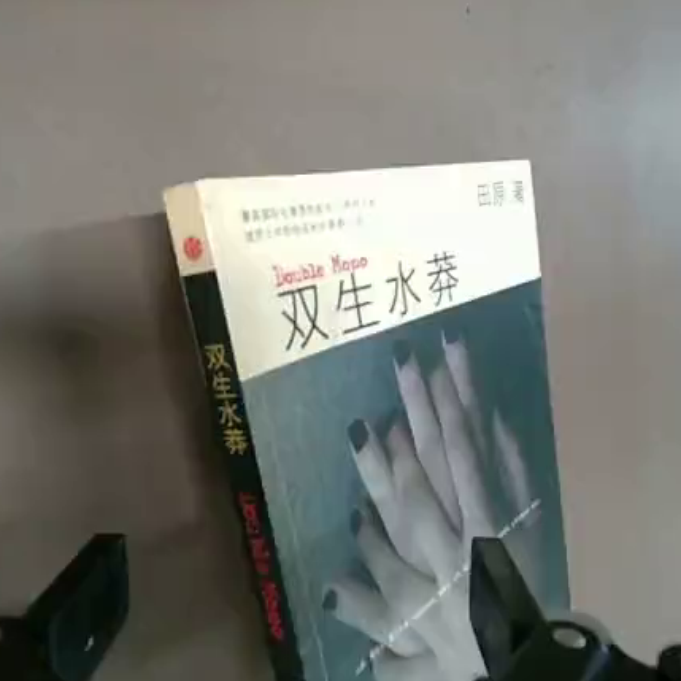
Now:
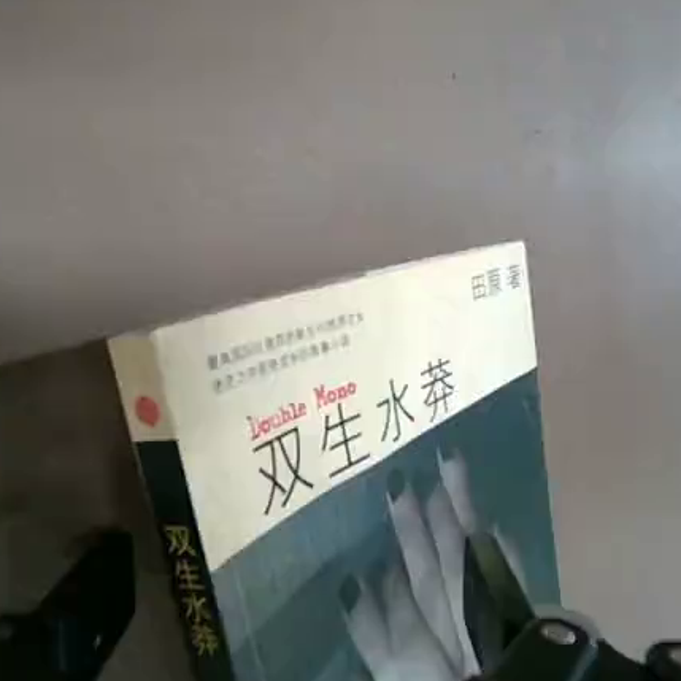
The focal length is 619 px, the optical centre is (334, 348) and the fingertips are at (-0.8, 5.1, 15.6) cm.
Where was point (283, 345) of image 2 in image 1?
[305, 214]
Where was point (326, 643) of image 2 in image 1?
[336, 469]
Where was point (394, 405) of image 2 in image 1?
[402, 284]
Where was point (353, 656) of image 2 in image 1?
[360, 487]
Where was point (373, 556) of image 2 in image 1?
[380, 409]
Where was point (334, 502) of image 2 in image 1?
[346, 355]
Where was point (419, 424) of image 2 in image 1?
[425, 306]
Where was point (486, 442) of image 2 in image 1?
[488, 336]
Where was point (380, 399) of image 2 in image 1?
[389, 276]
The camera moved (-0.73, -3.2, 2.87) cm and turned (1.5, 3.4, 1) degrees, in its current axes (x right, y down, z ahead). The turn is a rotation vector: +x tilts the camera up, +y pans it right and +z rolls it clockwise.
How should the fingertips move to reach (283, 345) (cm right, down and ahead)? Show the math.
Match in image 1: (305, 214)
Lens distortion: small
Corrected for the turn = (305, 214) rotated by (-1.5, -3.4, -1) degrees = (266, 231)
Disparity in y = 231 - 345 = -114 px
Pixels from centre = 231 - 348 = -117 px
Depth = (focal length * move down - pixels from centre * move ahead) / disparity = (619 * (-3.2) - (-117) * 2.87) / (-114) = (-1980.8 - (-335.79)) / (-114) = -1645.01 / (-114) = 14.4 cm
Right of the camera = (x - centre x) * depth / focal length = (283 - 334) * 14.4 / 619 = -1.2 cm
Down from the camera = (y - centre y) * depth / focal length = (345 - 348) * 14.4 / 619 = -0.1 cm
From the fingertips = (right, down, depth) - fingertips = (-1.2, -0.1, 14.4) - (-0.8, 5.1, 15.6) = (-0.4, -5.2, -1.2) cm
If I closed now, would that point be between the fingertips? no
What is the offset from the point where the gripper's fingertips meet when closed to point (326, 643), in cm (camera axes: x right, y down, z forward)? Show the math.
Match in image 1: (336, 469)
Lens distortion: small
Corrected for the turn = (336, 469) rotated by (-1.5, -3.4, -1) degrees = (301, 486)
Disparity in y = 486 - 643 = -157 px
Pixels from centre = 486 - 348 = 138 px
Depth = (focal length * move down - pixels from centre * move ahead) / disparity = (619 * (-3.2) - 138 * 2.87) / (-157) = (-1980.8 - 396.06) / (-157) = -2376.86 / (-157) = 15.1 cm
Right of the camera = (x - centre x) * depth / focal length = (326 - 334) * 15.1 / 619 = -0.2 cm
Down from the camera = (y - centre y) * depth / focal length = (643 - 348) * 15.1 / 619 = 7.2 cm
From the fingertips = (right, down, depth) - fingertips = (-0.2, 7.2, 15.1) - (-0.8, 5.1, 15.6) = (0.6, 2.1, -0.5) cm
If I closed now, would that point be between the fingertips? no
